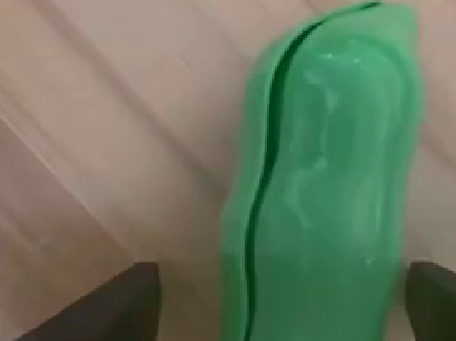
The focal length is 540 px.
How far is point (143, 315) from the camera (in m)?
0.090
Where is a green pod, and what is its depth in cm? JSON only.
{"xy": [314, 211], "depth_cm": 8.5}
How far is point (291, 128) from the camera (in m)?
0.087
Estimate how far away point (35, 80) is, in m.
0.111
